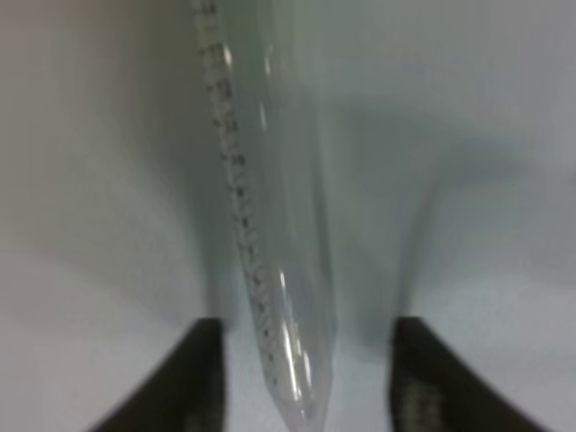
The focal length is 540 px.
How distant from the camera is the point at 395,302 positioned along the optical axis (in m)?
0.137

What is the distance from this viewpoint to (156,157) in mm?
127

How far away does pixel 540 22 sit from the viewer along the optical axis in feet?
0.361

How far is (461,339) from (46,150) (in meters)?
0.112

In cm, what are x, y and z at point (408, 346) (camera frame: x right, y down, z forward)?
(2.3, 2.4, 10.2)

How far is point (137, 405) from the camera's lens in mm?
83

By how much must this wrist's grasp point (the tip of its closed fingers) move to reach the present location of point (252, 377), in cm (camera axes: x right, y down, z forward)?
(-1.4, 1.3, 3.0)

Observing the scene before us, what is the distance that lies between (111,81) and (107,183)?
0.079ft

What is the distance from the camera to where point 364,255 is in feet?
0.435

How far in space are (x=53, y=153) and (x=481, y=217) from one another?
0.101m

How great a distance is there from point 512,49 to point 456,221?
3.9 cm

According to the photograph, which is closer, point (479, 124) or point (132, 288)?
point (479, 124)

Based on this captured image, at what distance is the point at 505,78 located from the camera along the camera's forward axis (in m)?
0.115

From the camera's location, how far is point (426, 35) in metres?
0.112

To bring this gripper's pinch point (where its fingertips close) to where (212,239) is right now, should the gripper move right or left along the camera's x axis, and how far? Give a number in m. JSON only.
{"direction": "left", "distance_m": 0.023}

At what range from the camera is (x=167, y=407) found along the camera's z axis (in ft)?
0.272

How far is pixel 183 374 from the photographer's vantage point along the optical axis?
0.091 meters

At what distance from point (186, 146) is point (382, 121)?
4.5 centimetres

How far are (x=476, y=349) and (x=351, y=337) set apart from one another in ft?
0.106

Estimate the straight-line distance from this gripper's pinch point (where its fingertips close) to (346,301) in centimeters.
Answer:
2.3

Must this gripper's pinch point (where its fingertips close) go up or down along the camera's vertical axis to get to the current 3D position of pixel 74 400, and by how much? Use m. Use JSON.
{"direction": "down", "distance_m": 0.021}

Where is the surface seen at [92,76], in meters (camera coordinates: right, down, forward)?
(-0.043, -0.031, 0.120)

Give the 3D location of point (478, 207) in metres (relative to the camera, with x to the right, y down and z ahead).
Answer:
(0.044, -0.003, 0.126)

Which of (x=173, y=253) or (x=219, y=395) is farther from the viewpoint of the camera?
(x=173, y=253)
